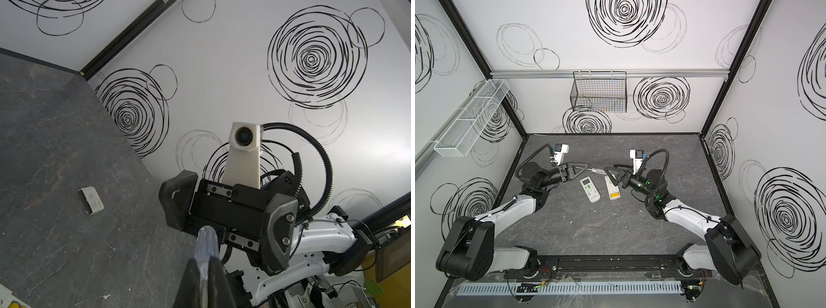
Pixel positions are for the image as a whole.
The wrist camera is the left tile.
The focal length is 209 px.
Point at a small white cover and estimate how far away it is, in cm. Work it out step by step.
Pixel: (91, 200)
Opposite edges: (85, 186), (98, 212)
Size in the image = sqrt((98 - 85)**2 + (212 - 186)**2) = 29 px
Physical size ~ 5.7 cm
Depth = focal length * physical size / size in the image = 209 * 5.7 / 29 = 41.1 cm
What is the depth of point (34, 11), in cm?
48.7
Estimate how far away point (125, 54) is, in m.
0.777
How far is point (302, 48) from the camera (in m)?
0.714
